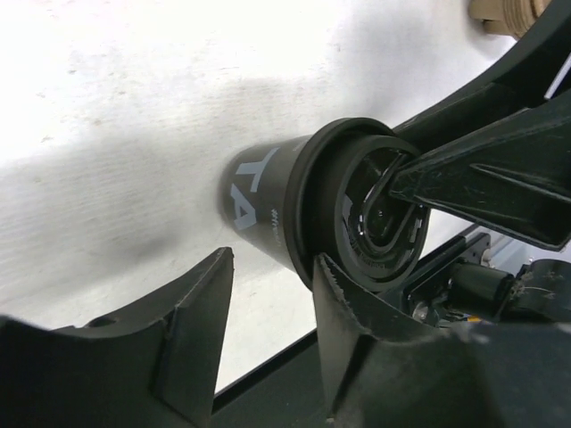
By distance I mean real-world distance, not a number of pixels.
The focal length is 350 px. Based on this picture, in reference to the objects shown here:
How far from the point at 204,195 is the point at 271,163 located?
0.210 feet

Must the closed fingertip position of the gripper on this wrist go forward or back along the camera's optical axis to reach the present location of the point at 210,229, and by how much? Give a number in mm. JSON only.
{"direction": "forward", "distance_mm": 78}

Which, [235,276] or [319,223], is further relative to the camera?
[235,276]

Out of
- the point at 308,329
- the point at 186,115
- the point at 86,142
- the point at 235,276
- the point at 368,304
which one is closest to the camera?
the point at 368,304

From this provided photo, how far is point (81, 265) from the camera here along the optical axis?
0.604ft

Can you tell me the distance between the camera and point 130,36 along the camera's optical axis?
181mm

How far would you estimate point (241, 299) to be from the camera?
0.251m

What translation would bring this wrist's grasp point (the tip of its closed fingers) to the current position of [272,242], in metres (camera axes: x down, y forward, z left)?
(-0.006, 0.016, 0.000)

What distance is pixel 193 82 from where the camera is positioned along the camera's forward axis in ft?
0.672

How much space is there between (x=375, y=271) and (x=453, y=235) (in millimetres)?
322

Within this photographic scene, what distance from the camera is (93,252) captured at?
0.612ft

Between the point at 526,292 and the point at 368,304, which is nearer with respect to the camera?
the point at 368,304

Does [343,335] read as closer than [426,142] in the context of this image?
Yes

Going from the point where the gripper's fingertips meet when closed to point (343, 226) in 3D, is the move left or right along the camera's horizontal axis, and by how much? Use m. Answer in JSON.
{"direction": "right", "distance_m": 0.030}

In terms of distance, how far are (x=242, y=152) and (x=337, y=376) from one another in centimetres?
18.1

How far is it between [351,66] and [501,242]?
40.4 centimetres

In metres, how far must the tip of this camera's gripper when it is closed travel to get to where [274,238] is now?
0.014

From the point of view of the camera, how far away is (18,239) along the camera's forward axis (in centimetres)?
16.5

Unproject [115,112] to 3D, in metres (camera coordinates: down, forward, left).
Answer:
(-0.055, 0.182, 0.088)

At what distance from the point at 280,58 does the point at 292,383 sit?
0.259 m

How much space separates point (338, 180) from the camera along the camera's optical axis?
0.140 m

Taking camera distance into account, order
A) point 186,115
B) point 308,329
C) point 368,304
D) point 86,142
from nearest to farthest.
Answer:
point 368,304 → point 86,142 → point 186,115 → point 308,329

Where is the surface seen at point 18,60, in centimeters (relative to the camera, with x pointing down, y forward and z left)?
(-7.1, 15.5, 11.9)

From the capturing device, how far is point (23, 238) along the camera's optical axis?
167mm

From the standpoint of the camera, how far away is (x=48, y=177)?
0.553 feet

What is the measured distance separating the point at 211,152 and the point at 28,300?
4.90 inches

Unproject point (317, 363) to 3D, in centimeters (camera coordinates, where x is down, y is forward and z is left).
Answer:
(13.1, 31.6, -3.0)
